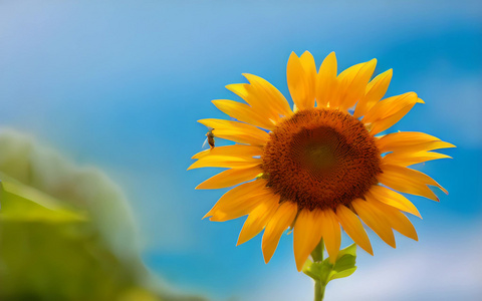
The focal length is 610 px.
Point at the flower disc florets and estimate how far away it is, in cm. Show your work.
Position in the image: (320, 159)
Opposite edges: (262, 159), (380, 159)
Size in pixels = 380 - 262 = 118 px
Real size ≈ 7.8 cm
Depth = focal length · real size / size in pixels = 610 · 7.8 / 118 = 40.3 cm
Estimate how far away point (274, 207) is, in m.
0.40
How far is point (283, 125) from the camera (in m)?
0.42
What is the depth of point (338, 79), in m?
0.41
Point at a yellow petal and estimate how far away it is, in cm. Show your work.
Position in the image: (410, 142)
Opposite edges: (376, 141), (454, 145)
Size in pixels = √((454 - 376)² + (145 - 141)²) = 78 px
Real size ≈ 5.2 cm
Depth = focal length · real size / size in pixels = 610 · 5.2 / 78 = 40.7 cm
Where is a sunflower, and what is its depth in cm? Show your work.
Position in the image: (317, 158)
Opposite edges: (193, 158), (446, 156)
Size in pixels = √((446 - 193)² + (158 - 156)²) = 253 px
Real size ≈ 16.8 cm
Depth = focal length · real size / size in pixels = 610 · 16.8 / 253 = 40.5 cm
